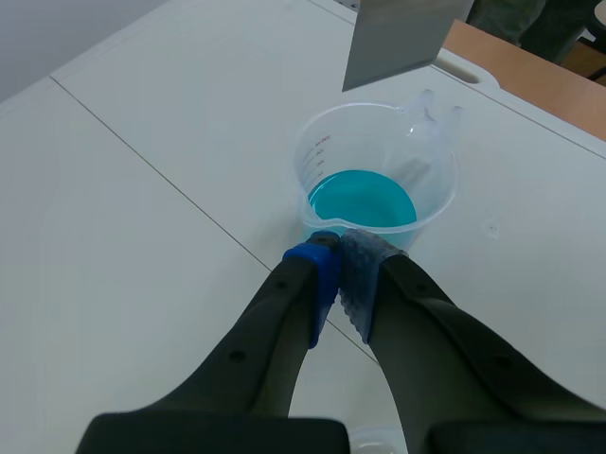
<question>What depth does the camera see the surface at [115, 158] at, in mm?</question>
<answer>338</answer>
<question>How far from the surface at [363, 90] is the surface at [541, 295], in mm?</question>
<answer>239</answer>
<question>Compute the depth of the surface at [72, 196] in camera coordinates. [mm]</question>
<answer>321</answer>
<question>How far from the surface at [46, 227] is the surface at [255, 203], in mm?</question>
<answer>175</answer>
<question>distance from camera to the surface at [363, 90], in mm?</question>
<answer>364</answer>
<question>what depth is the surface at [46, 227] at
[mm]</question>
<answer>308</answer>
<question>Please verify whether the lens is less than 500 mm from the surface at [255, 203]. Return a boolean.</question>
<answer>True</answer>
<question>Give the depth of the surface at [49, 375] relative to the camera. [mm]</question>
<answer>255</answer>
